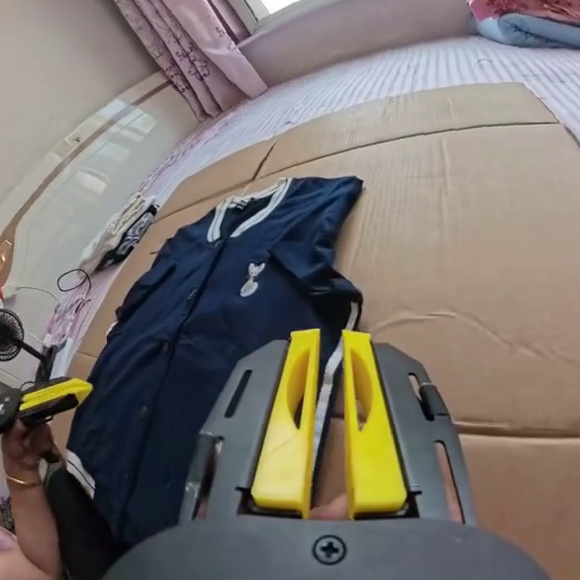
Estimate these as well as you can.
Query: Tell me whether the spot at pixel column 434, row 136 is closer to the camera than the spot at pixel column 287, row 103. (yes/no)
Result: Yes
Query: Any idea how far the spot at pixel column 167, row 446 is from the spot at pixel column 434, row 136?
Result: Around 88.8 cm
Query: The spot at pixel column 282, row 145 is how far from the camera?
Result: Around 101.5 cm
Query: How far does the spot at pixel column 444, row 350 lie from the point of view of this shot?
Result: Around 28.5 cm
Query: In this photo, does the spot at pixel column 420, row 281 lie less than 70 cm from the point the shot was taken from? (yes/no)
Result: Yes
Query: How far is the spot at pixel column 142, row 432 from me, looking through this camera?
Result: Around 47.7 cm
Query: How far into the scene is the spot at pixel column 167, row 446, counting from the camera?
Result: Around 42.3 cm
